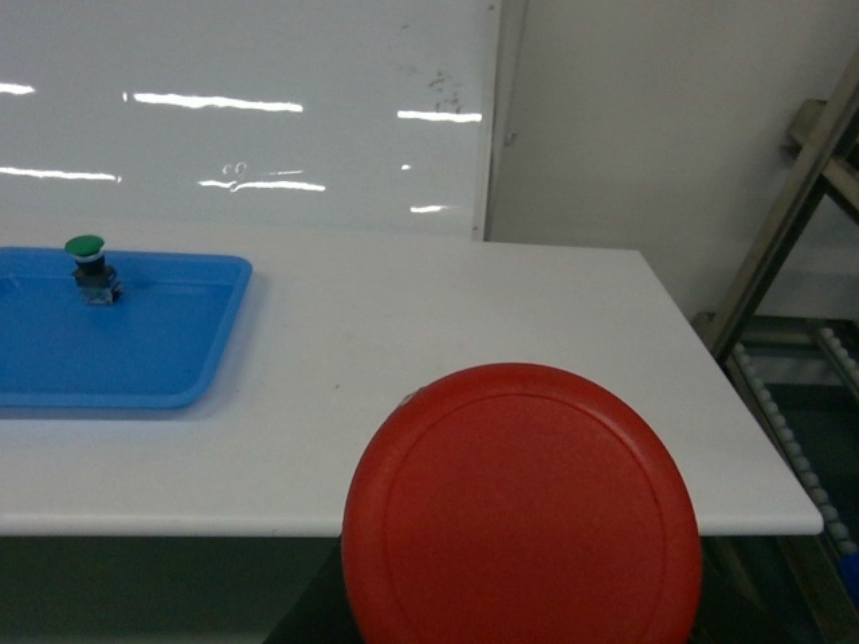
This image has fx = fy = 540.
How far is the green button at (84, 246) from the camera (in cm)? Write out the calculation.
Real span: about 3.8 cm
Opposite edges: (65, 246), (102, 246)
Apparent span = 102 - 65 = 37 px
Depth = focal length * real span / apparent span = 540 * 3.8 / 37 = 55.5 cm
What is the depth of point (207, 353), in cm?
57.4
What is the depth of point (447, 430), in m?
0.069
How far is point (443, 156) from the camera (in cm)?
82.0
